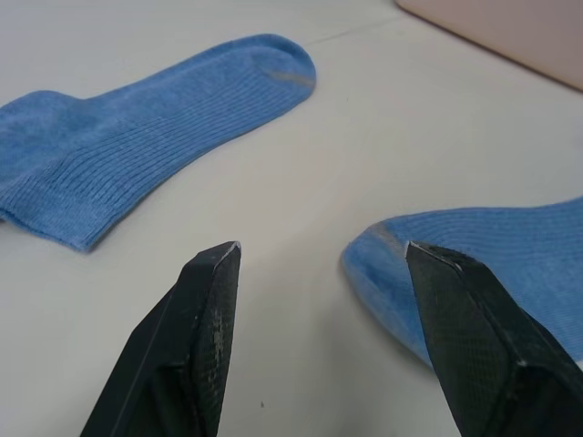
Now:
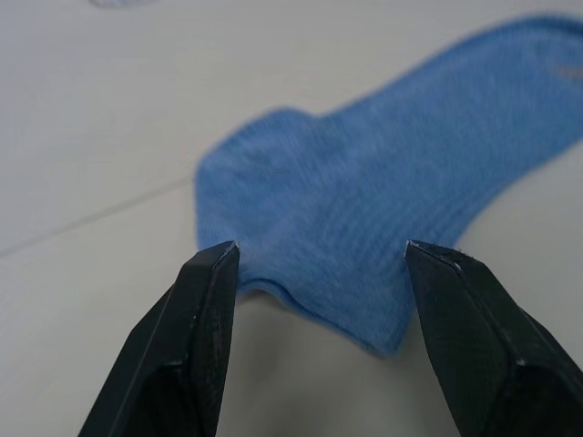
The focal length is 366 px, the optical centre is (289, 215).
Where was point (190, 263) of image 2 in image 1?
on the gripper
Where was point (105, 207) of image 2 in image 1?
out of view
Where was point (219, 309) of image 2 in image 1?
on the gripper
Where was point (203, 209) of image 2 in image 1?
out of view
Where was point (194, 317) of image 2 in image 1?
on the gripper
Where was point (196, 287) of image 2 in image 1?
on the gripper
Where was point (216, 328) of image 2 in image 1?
on the gripper
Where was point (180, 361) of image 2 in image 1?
on the gripper
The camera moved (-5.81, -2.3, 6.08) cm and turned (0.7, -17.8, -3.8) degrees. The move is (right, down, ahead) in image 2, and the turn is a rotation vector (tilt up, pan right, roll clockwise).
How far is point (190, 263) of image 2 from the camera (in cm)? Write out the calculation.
Same point in image 1: it moves with the camera, so can't triangulate
Depth ~ 7.7 cm
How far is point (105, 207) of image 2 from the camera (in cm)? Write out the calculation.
Same point in image 1: out of view, so can't triangulate
Depth ~ 16.2 cm
